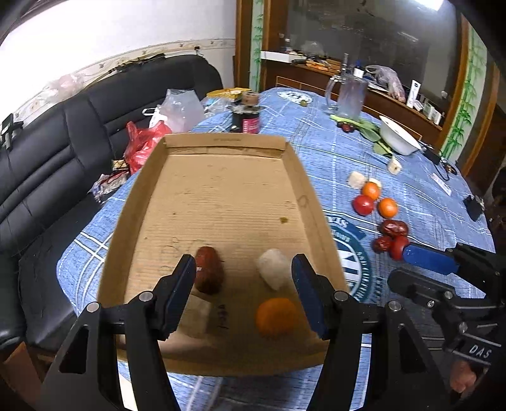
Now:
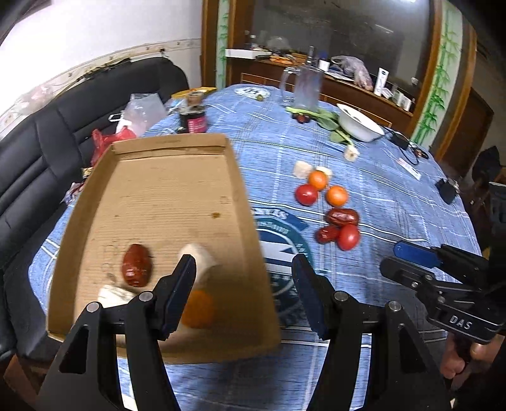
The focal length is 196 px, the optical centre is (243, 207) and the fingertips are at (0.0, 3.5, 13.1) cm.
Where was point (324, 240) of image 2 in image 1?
[380, 249]
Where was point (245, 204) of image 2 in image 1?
[318, 211]
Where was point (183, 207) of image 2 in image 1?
[248, 209]
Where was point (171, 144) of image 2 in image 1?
[230, 143]
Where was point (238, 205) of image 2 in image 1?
[306, 210]
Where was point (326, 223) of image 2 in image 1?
[380, 234]
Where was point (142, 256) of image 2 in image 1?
[216, 260]
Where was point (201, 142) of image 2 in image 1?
[261, 143]
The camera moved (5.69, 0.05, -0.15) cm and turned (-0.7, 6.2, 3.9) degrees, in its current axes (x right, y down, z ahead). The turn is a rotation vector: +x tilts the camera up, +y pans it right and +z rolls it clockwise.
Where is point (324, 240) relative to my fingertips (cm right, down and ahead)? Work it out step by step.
Match in image 1: (380, 249)
Lens distortion: too large to triangulate
Depth by eye ~ 21.5 cm
Right of the camera ~ 9.5 cm
Down from the camera ~ 3.9 cm
Offset = (right, down, depth) - fingertips = (9.5, 3.9, 21.5) - (0.0, 3.5, 13.1) = (9.5, 0.4, 8.4) cm
Between the fingers? no
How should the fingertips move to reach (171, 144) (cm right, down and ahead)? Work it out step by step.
Match in image 1: (230, 143)
Lens distortion: too large to triangulate
Depth by eye ~ 29.7 cm
Right of the camera ~ -11.9 cm
Down from the camera ~ -10.3 cm
Offset = (right, down, depth) - fingertips = (-11.9, -10.3, 29.7) - (0.0, 3.5, 13.1) = (-11.9, -13.8, 16.6) cm
Between the fingers? no
